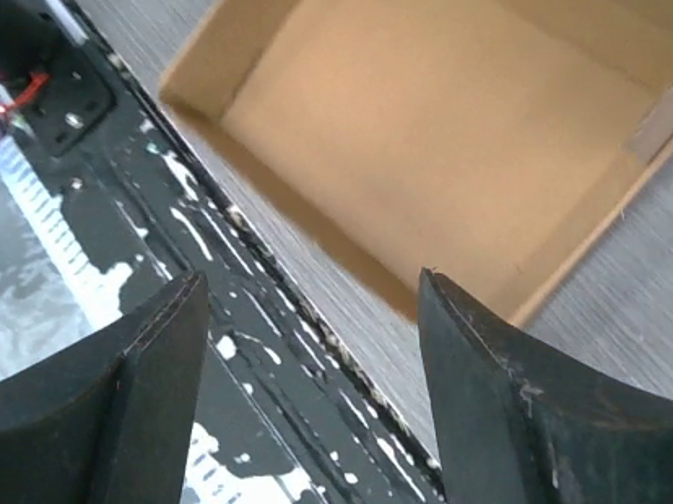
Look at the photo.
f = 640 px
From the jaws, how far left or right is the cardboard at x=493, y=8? 4.5 in right
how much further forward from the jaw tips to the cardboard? 10.7 in
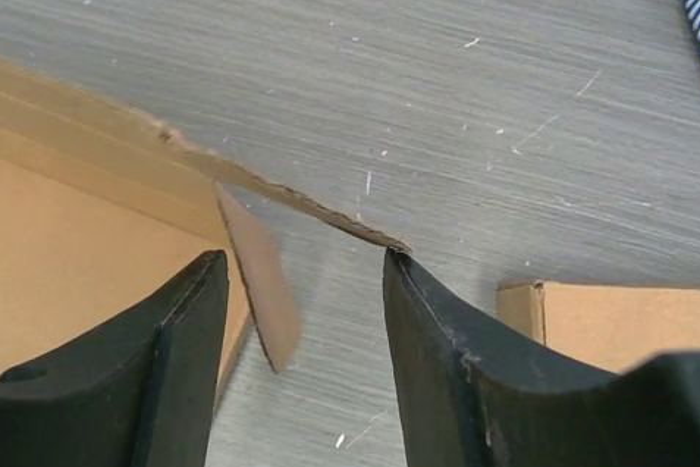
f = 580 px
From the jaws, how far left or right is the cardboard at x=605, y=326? 6.7 in right
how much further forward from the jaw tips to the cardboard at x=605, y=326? 2.7 in
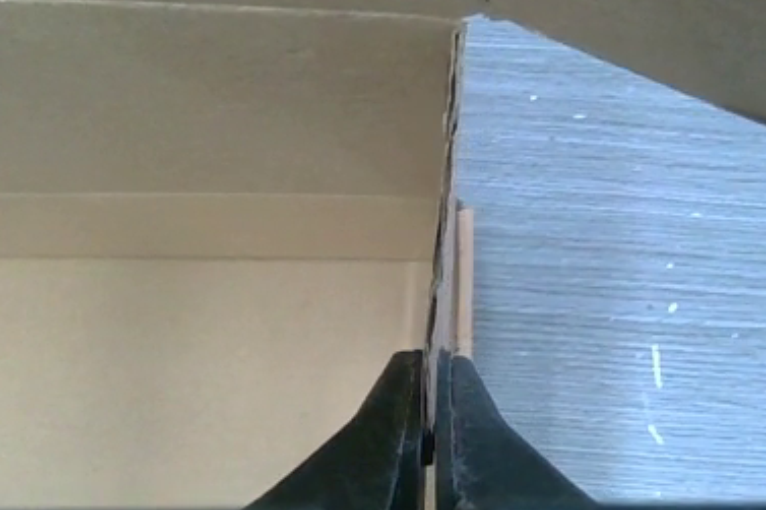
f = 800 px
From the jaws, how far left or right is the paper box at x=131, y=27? 2.3 in left
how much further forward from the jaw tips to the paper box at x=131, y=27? 2.2 in
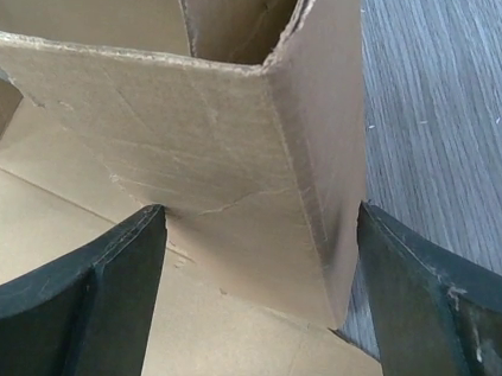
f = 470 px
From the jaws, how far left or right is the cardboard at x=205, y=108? 0.3 in left
